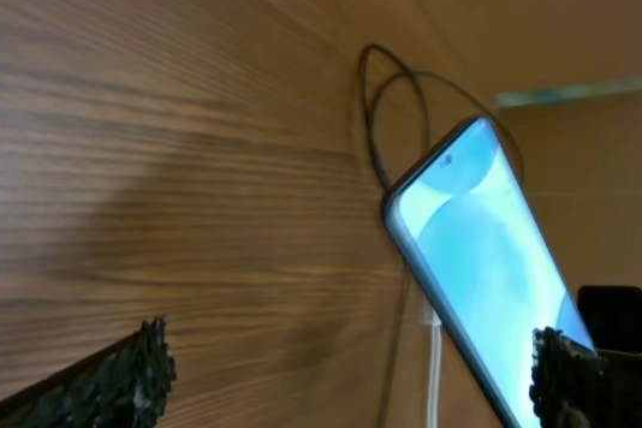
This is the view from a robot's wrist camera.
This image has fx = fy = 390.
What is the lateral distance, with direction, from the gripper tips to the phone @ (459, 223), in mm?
Right 39 mm

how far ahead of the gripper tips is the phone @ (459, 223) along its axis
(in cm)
Approx. 5.7 cm

